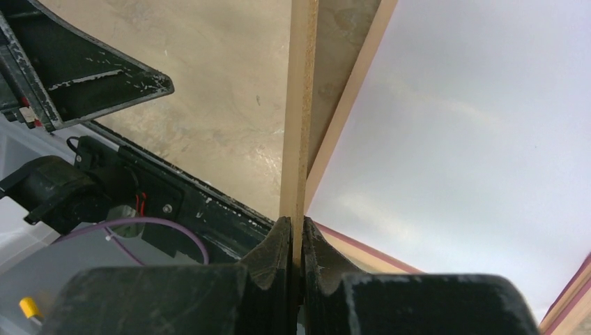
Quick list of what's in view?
Black gripper, wooden strip, white panel with wood edging, tan surface, black hardware, purple cable
How far away does the frame rail at (348, 105) sit from the point where this was shot? (in cm) Number only.
35.6
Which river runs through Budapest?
The Danube runs through Budapest.
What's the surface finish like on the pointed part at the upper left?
It's black and scuffed, with pale scratches and worn edges.
Give me the direct distance from the point at (222, 93) to the frame rail at (348, 105). (in cm) Number only.
16.6
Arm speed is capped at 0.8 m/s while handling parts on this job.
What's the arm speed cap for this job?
0.8 m/s
What's the 3D distance the point at (74, 271) to the point at (97, 64)? (in cm) Number only.
52.7
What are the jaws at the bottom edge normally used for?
Gripping and holding objects
